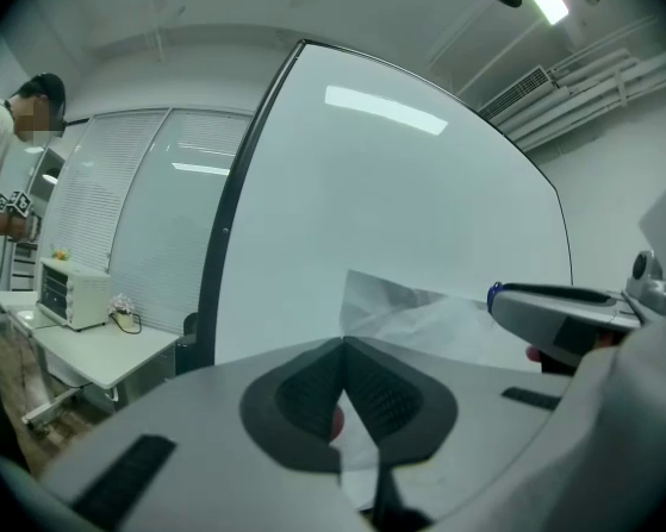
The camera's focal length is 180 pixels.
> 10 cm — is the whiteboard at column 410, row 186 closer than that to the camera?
no
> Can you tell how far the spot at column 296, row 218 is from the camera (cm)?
16.8 cm
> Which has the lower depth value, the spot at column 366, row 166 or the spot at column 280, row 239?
the spot at column 280, row 239
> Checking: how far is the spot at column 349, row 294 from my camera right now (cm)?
16.6 cm
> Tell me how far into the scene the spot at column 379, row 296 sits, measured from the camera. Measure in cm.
16.5 cm
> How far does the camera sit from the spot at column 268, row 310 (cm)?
15.5 cm
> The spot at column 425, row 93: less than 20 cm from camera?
no
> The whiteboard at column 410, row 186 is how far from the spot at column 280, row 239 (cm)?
16.9 cm
